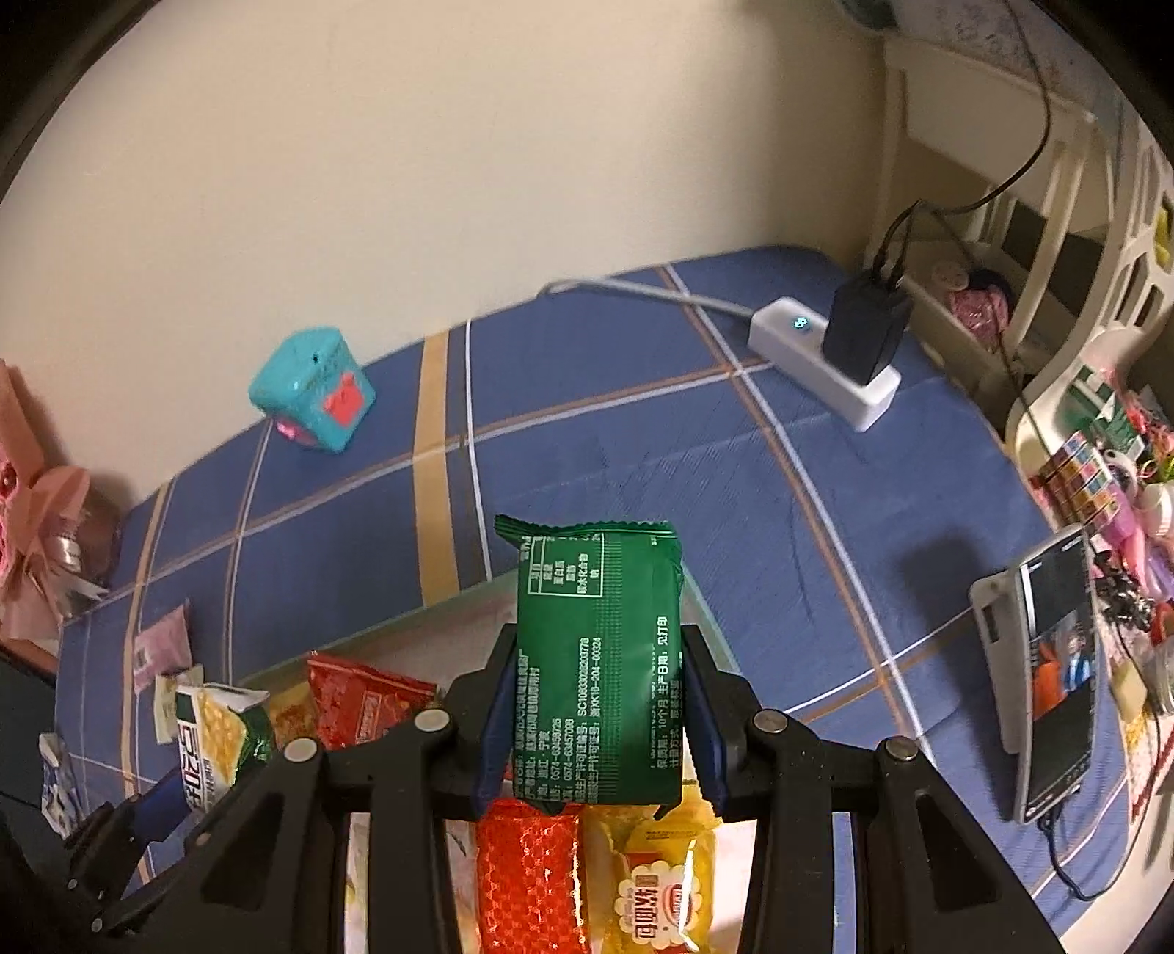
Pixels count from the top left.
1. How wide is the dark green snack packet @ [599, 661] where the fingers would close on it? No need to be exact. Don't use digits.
four centimetres
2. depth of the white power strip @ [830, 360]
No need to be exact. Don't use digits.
twenty-six centimetres
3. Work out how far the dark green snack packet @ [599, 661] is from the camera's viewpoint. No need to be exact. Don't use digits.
ten centimetres
